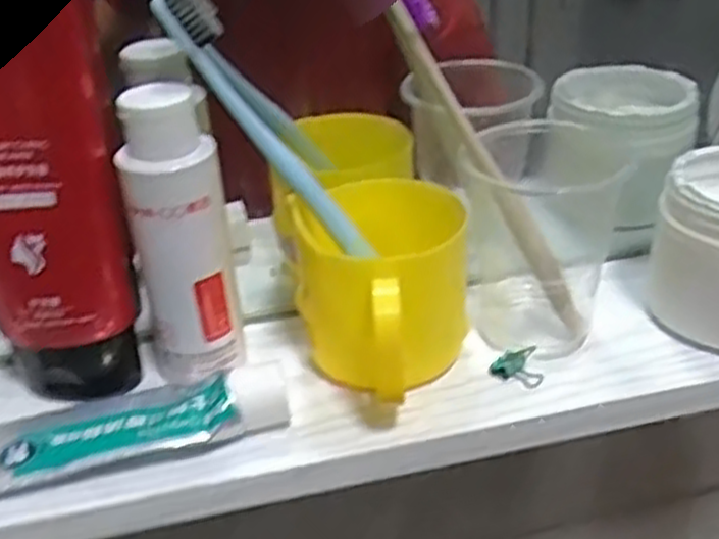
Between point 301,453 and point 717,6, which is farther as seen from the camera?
point 717,6

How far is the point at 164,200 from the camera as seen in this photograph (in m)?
0.309

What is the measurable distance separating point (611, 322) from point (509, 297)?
48 mm

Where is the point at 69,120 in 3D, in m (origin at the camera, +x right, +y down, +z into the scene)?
(-0.106, -0.054, 0.297)

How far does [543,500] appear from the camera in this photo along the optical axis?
572mm

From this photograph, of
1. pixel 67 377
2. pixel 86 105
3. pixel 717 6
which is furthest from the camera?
pixel 717 6

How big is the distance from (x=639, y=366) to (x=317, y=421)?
14.3 centimetres

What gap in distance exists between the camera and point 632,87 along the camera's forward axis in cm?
46.5

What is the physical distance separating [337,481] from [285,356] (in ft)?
0.237

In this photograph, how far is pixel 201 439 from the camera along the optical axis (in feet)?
1.021

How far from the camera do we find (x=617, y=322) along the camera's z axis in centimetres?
38.2

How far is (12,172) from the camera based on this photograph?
0.298 metres

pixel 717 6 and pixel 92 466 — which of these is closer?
pixel 92 466

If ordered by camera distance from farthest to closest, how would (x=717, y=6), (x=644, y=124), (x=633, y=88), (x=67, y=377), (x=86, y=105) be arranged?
(x=717, y=6) > (x=633, y=88) > (x=644, y=124) > (x=67, y=377) > (x=86, y=105)

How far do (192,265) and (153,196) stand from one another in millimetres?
31

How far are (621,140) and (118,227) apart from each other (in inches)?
9.99

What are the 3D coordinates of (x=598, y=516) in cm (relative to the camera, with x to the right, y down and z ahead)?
(17.0, 17.6, 57.8)

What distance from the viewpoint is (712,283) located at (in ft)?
1.116

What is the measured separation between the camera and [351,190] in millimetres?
368

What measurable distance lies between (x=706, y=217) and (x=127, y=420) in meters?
0.247

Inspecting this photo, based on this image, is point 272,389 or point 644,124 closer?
point 272,389

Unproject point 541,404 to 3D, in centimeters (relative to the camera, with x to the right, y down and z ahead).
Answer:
(7.6, 5.6, 33.9)

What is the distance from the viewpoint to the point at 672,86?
44.9 cm
